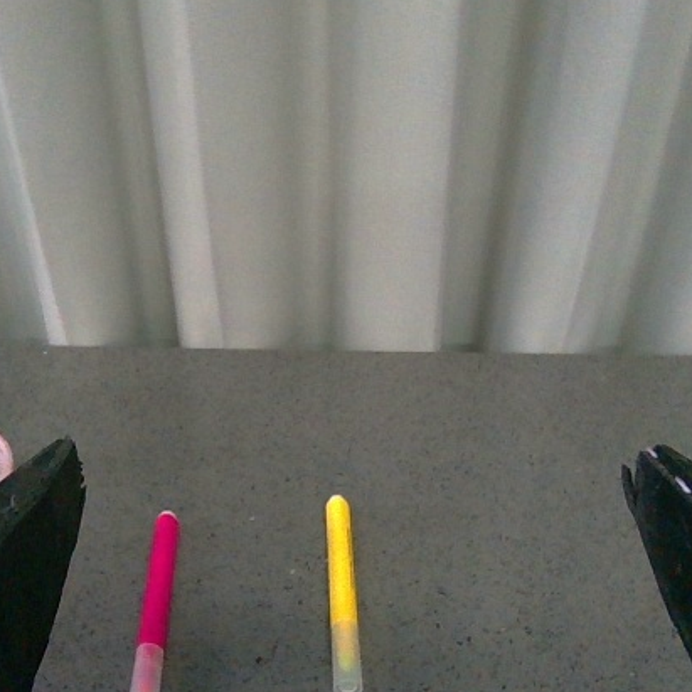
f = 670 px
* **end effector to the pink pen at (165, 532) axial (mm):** 236
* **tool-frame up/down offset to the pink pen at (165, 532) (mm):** 280 down
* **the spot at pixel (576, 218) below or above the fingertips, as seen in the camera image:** above
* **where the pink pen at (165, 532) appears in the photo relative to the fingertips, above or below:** below
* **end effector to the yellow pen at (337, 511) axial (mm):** 248
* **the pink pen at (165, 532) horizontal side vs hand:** left
